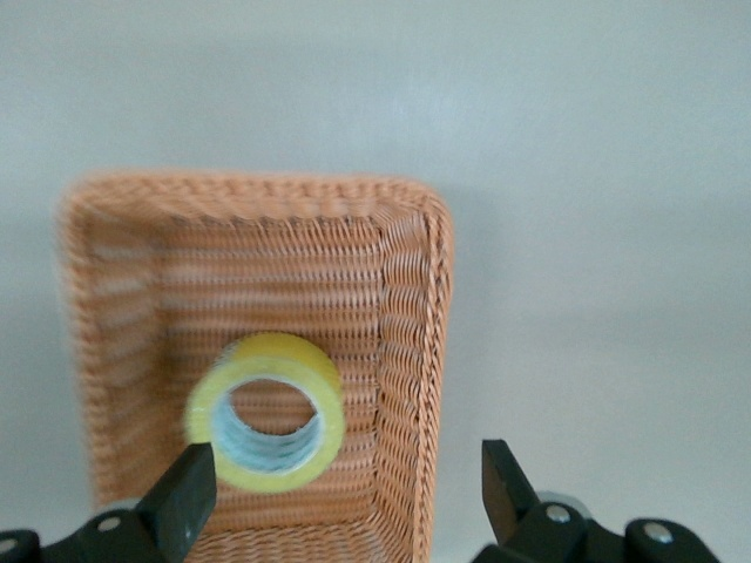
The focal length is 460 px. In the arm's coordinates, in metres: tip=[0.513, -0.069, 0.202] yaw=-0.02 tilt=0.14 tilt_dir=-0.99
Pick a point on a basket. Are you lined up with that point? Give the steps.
Basket: pixel (183, 263)
Spot straight below the gripper: (342, 303)
Gap right in the image ≈ -0.117 m
Gap up in the image ≈ 0.035 m
Image right, in the arm's axes = (cos(yaw), sin(yaw)) = (cos(-0.02), sin(-0.02)) = (1.000, -0.020)
Image up, in the arm's axes = (-sin(yaw), cos(yaw)) = (0.020, 1.000)
Move = gap right × image right + gap up × image up = -0.117 × (1.000, -0.020) + 0.035 × (0.020, 1.000) = (-0.116, 0.037) m
New position = tip + move = (0.513, -0.069) + (-0.116, 0.037) = (0.397, -0.032) m
Distance to move = √((-0.116)² + 0.037²) = 0.122 m
Lined up (within 0.02 m)? 0.122 ≥ 0.02, so no
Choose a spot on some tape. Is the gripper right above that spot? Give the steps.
Tape: pixel (259, 462)
Spot straight below the gripper: (342, 303)
Gap right in the image ≈ -0.066 m
Gap up in the image ≈ -0.113 m
Image right, in the arm's axes = (cos(yaw), sin(yaw)) = (cos(-0.02), sin(-0.02)) = (1.000, -0.020)
Image up, in the arm's axes = (-sin(yaw), cos(yaw)) = (0.020, 1.000)
Move = gap right × image right + gap up × image up = -0.066 × (1.000, -0.020) + (-0.113) × (0.020, 1.000) = (-0.068, -0.112) m
New position = tip + move = (0.513, -0.069) + (-0.068, -0.112) = (0.445, -0.181) m
Distance to move = √((-0.068)² + (-0.112)²) = 0.131 m
Lined up (within 0.02 m)? 0.131 ≥ 0.02, so no
